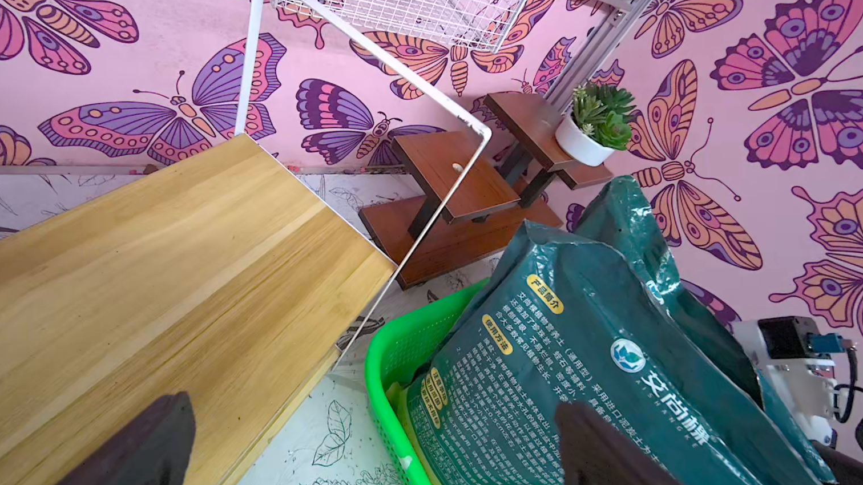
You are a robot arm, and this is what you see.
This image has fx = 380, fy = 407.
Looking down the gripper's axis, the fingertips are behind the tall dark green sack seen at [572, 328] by 14 cm.
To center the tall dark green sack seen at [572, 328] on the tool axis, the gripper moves 14 cm to the right and 10 cm down.
